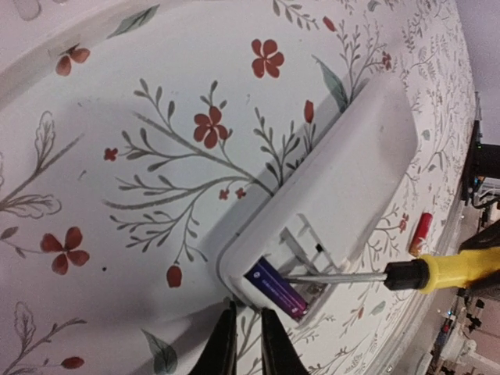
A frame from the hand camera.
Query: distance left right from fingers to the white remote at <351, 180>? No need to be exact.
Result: 4 cm right
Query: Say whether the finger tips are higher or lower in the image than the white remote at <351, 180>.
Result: lower
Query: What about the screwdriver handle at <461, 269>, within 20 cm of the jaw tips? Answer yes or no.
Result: yes
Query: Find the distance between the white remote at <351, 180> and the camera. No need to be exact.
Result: about 10 cm
